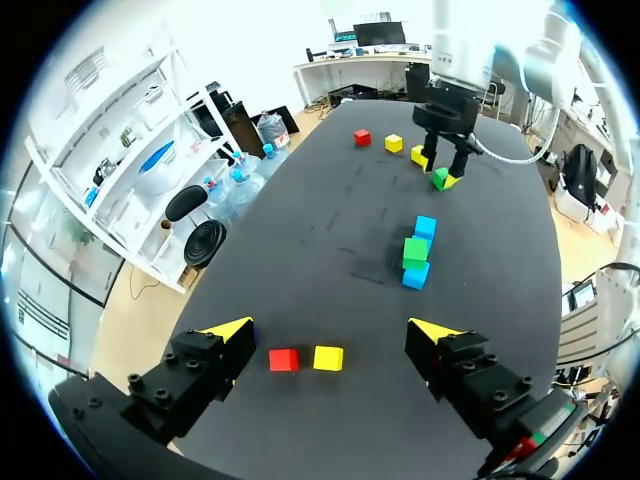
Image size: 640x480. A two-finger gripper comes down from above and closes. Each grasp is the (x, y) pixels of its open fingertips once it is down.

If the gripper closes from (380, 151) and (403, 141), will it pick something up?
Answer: Yes

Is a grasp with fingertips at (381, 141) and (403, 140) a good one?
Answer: No

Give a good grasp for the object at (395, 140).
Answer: [[382, 152], [403, 141]]

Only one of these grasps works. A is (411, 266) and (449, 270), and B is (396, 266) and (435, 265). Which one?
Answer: B

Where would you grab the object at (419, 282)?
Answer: [[394, 263], [436, 268]]

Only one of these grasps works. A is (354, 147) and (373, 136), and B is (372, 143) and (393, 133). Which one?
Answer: A

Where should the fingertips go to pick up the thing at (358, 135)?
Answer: [[351, 146], [373, 135]]

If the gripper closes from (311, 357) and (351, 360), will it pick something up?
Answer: Yes

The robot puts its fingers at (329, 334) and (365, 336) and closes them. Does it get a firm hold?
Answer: No

